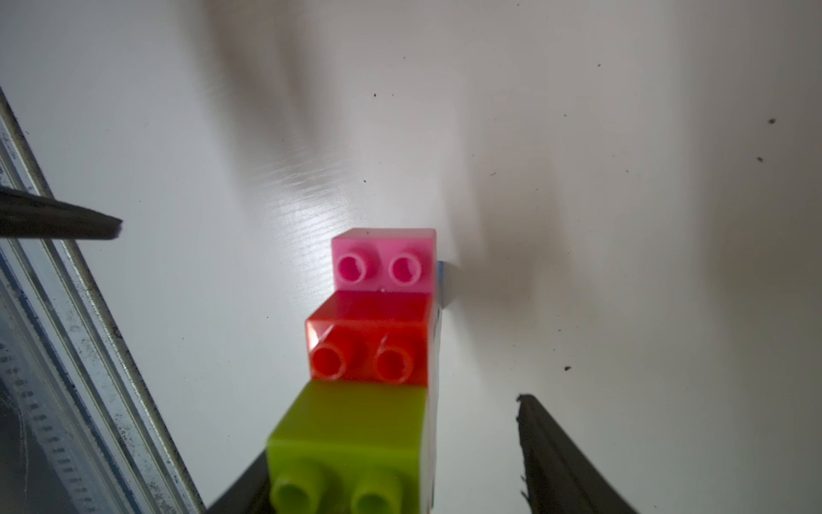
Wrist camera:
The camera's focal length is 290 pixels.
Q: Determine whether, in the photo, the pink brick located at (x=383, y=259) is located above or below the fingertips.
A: Above.
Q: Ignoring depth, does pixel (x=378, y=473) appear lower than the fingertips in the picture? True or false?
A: True.
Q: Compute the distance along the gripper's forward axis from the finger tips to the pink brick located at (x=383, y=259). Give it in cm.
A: 1.3 centimeters.
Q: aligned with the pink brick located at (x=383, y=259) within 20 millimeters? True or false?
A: False.
